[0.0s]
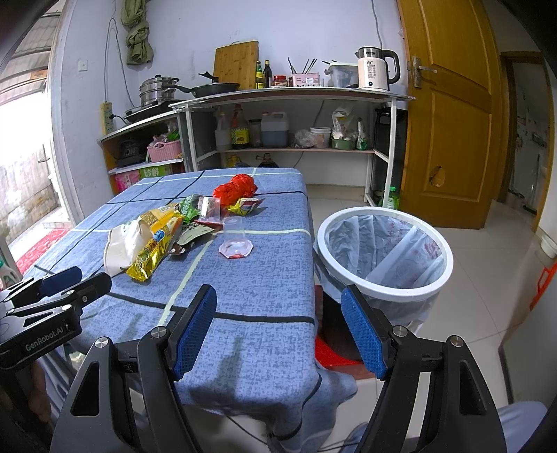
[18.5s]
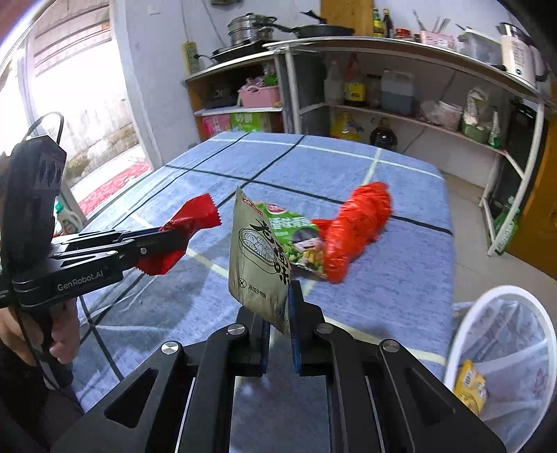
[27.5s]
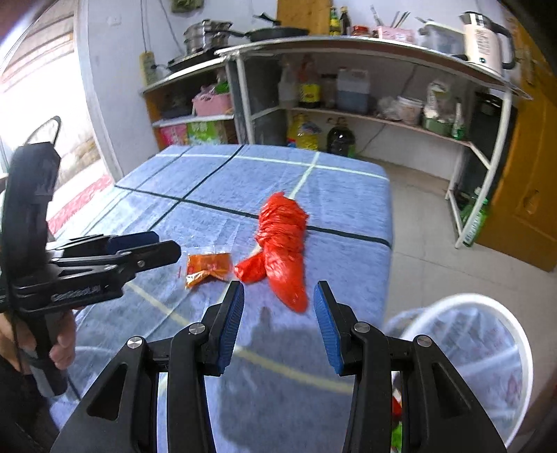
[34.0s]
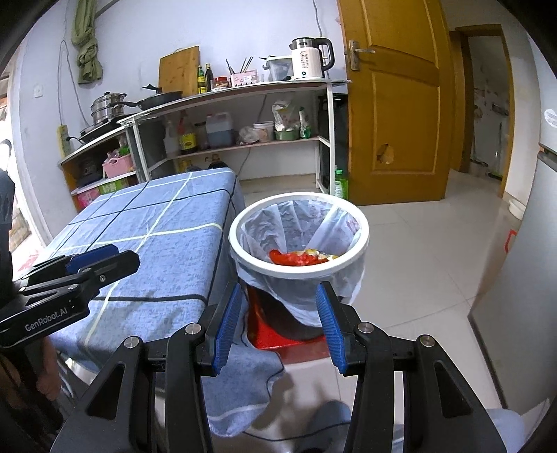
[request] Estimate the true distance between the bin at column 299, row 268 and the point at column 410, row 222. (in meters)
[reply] 1.048 m
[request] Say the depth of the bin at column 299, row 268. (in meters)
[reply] 0.278 m
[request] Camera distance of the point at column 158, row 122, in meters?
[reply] 1.081 m
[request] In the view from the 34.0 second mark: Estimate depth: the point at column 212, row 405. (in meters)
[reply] 0.174 m
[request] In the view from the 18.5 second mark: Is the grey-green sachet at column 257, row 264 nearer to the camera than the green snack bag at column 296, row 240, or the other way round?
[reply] the grey-green sachet
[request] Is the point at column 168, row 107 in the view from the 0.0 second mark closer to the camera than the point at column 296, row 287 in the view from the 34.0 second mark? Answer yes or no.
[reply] no
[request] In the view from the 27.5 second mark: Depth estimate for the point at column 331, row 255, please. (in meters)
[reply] 0.213 m
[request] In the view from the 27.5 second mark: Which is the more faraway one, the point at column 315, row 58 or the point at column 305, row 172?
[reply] the point at column 315, row 58
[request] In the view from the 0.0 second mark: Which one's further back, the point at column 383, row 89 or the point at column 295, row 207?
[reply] the point at column 383, row 89
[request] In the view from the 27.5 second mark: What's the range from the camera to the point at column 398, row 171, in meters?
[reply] 1.030 m
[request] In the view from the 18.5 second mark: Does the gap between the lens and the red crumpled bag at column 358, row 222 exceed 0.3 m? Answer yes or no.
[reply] no
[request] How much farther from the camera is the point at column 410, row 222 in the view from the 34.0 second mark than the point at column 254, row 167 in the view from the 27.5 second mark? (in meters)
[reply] 0.663 m
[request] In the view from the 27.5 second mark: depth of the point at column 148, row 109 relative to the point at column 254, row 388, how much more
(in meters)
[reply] 0.832 m
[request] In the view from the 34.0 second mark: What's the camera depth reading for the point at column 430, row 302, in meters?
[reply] 0.601 m
